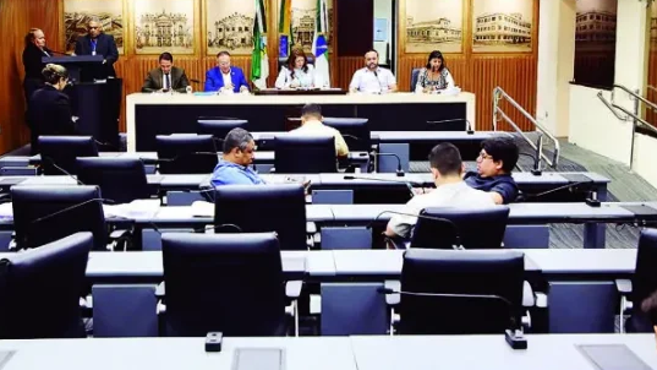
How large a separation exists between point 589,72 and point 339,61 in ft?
13.8

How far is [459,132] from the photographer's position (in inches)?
403

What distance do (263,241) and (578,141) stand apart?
11.0m

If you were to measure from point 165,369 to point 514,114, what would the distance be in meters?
13.5

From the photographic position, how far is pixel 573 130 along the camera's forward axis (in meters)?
14.2

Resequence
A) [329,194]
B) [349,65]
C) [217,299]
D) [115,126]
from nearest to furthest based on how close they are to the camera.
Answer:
[217,299] < [329,194] < [115,126] < [349,65]

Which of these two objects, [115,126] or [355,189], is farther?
[115,126]

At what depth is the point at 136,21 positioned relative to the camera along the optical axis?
15890 millimetres

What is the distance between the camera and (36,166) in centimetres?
824

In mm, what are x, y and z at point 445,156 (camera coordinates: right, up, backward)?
(639, 157, -5257)

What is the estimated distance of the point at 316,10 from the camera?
51.6ft

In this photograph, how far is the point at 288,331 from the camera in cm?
410

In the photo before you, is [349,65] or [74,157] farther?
[349,65]

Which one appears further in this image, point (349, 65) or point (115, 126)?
point (349, 65)

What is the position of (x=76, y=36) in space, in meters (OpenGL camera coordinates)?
(-4.25, 2.51, -15.97)

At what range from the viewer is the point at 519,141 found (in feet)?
44.6

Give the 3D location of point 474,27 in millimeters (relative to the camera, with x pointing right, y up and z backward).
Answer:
(2418, 2615, -16024)

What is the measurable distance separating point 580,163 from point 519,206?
20.5ft

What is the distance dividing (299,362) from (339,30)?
13.2m

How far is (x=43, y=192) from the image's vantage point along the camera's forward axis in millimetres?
4969

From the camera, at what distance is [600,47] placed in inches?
518

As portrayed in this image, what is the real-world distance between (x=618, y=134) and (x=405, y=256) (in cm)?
930

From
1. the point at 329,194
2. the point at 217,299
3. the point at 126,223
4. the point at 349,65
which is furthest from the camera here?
the point at 349,65
